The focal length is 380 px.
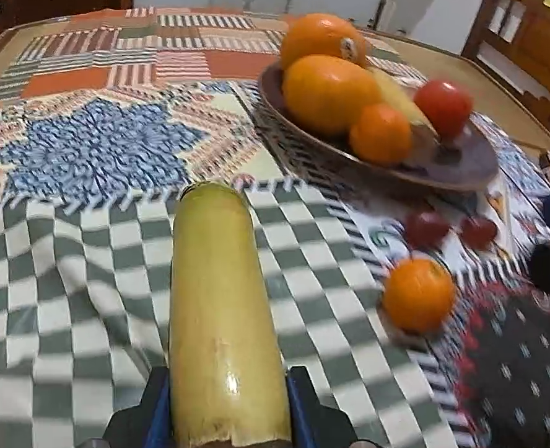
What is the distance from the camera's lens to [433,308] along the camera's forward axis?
148 mm

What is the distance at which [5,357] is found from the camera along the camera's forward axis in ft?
0.383

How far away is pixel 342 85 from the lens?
0.223 m

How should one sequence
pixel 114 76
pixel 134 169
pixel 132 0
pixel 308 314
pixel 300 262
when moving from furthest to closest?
pixel 132 0 > pixel 114 76 > pixel 134 169 > pixel 300 262 > pixel 308 314

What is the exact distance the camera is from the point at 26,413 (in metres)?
0.099

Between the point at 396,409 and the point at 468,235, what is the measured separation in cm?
12.9

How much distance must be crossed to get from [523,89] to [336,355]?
1.697 meters

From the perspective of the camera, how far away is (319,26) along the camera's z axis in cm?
25.8

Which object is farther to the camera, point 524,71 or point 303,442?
point 524,71

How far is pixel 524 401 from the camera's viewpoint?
0.477ft

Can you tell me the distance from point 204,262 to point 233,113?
0.182 meters

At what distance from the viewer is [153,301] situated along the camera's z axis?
0.151 meters

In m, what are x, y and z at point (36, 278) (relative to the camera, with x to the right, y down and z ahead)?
(-0.106, 0.021, 0.145)

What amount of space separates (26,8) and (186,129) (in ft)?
8.971

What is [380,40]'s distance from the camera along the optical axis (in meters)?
1.299

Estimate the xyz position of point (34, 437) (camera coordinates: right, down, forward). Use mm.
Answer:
(-81, 71, 95)

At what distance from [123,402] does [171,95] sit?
24.3 centimetres

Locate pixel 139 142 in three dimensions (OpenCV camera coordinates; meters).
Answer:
(-0.087, -0.055, 0.235)

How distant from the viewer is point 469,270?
0.668ft

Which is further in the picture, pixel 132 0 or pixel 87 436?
pixel 132 0

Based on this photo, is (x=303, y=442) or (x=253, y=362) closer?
(x=303, y=442)

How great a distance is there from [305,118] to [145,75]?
0.605 meters

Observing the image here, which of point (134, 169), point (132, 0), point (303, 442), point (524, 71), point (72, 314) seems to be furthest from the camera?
point (132, 0)
